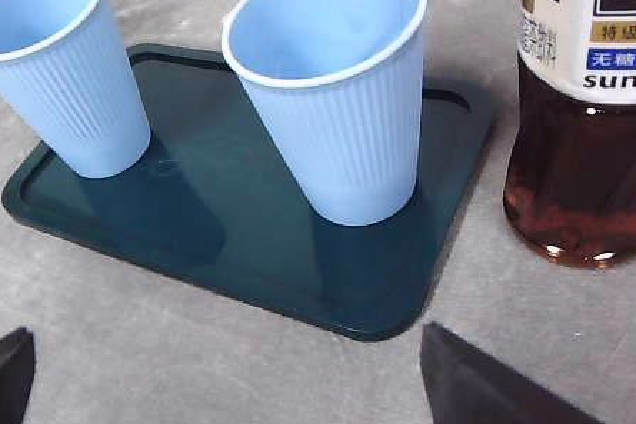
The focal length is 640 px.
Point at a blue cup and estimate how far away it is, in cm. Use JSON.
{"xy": [70, 59], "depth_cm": 32.6}
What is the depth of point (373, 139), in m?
0.27
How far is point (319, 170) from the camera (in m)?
0.29
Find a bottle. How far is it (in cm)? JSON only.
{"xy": [589, 180], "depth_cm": 24.3}
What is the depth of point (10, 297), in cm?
36.7
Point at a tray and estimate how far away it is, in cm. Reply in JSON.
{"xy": [210, 212], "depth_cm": 36.0}
